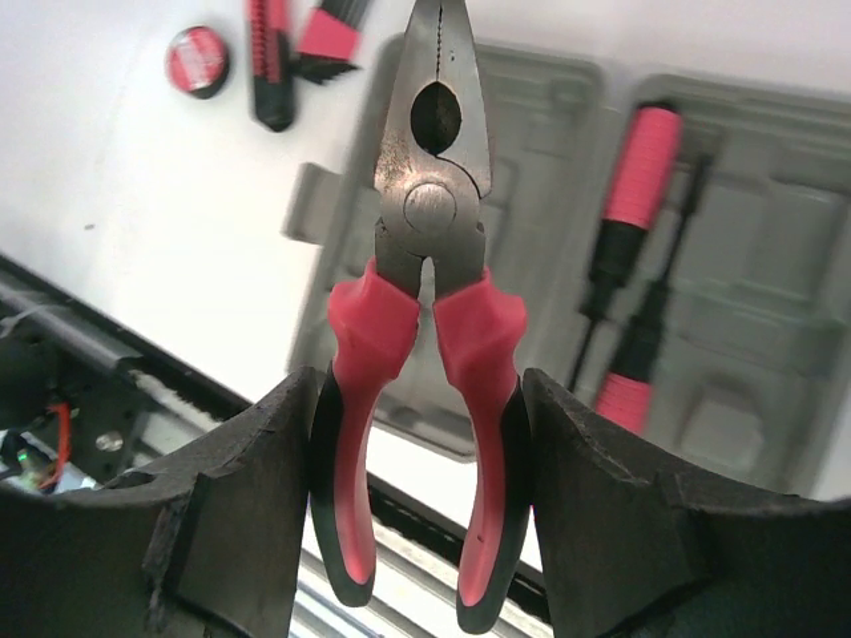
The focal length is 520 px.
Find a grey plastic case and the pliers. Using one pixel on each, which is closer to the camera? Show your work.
Grey plastic case: at (754, 364), depth: about 22.9 cm
Pliers: at (435, 158), depth: about 10.2 cm
Compare the depths: 10.2 < 22.9
Closer: pliers
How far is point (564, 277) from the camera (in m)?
0.24
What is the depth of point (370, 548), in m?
0.13
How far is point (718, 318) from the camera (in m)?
0.23
